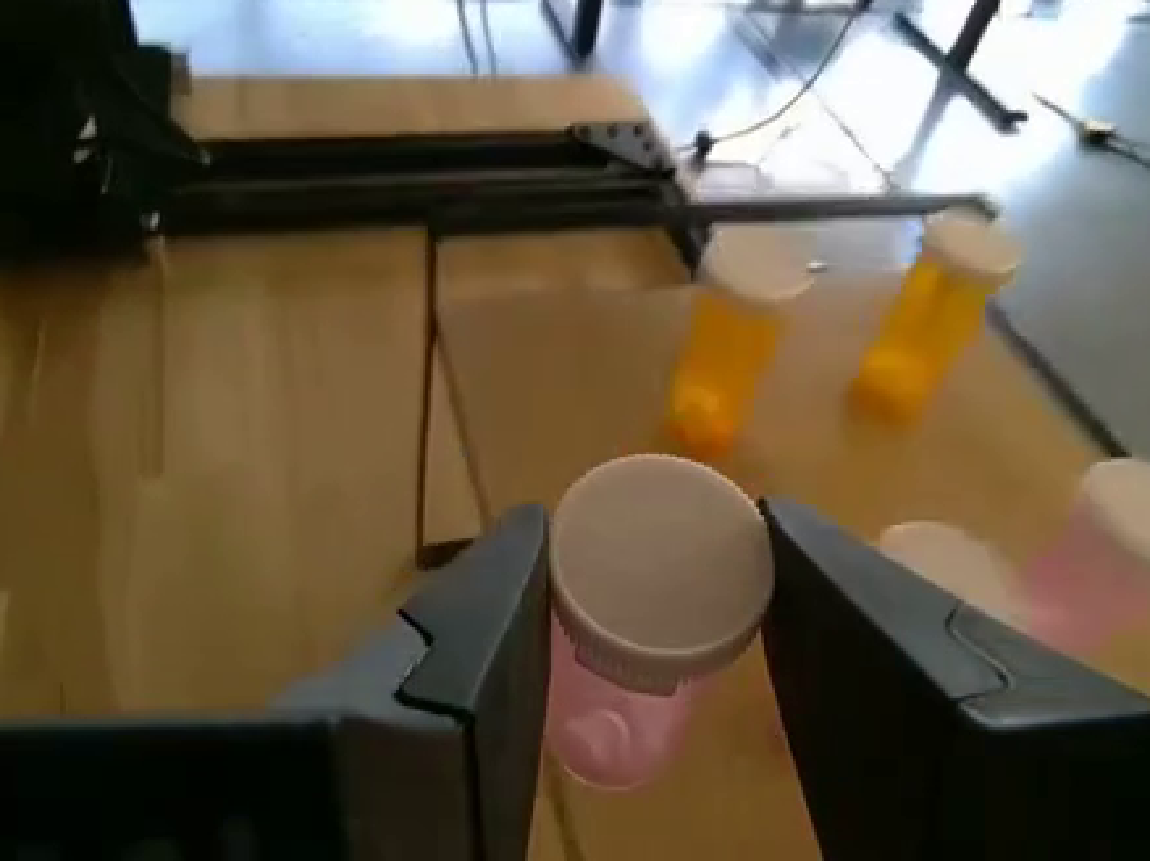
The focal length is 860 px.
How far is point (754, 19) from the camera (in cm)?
301.4
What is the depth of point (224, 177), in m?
0.518
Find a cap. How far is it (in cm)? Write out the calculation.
Position in the image: (660, 560)
Opposite edges: (661, 455), (661, 691)
Apparent span = 691 - 455 = 236 px
Actual span ~ 2.7 cm
Distance from the camera = focal length * actual span / apparent span = 860 * 2.7 / 236 = 9.8 cm
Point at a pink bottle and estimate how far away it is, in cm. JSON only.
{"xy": [1146, 534], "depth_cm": 16.5}
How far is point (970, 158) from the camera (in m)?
2.566
